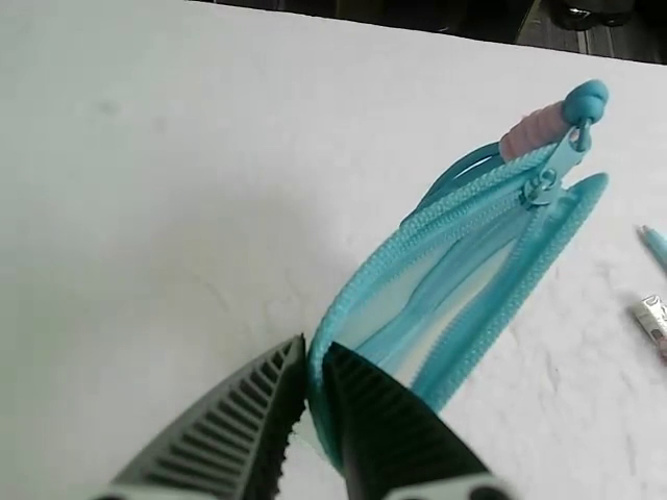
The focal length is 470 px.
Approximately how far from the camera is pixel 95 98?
1.379ft

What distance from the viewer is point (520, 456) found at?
31.2cm

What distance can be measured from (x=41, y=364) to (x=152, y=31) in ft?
1.034

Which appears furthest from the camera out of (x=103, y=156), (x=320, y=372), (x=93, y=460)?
(x=103, y=156)

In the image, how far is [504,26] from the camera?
2.990 ft

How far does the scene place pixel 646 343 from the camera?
34.3 cm

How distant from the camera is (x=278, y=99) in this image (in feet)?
1.389

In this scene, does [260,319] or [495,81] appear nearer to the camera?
[260,319]

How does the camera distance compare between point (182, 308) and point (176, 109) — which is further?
point (176, 109)

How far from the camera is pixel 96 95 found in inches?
16.61

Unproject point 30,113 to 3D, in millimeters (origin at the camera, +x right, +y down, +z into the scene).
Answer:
(-266, -122, 414)

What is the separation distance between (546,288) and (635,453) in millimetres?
123

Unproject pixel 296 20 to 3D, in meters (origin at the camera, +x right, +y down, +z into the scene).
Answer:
(-0.036, -0.226, 0.460)

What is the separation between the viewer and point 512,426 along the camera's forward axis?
0.319 m

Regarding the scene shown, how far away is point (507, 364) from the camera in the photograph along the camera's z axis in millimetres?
335

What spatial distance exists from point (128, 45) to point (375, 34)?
0.234m

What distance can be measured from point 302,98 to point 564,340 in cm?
29.2

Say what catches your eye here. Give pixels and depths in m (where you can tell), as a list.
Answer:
- white desk (156,156): 0.398 m
- translucent turquoise zip pouch (459,281)
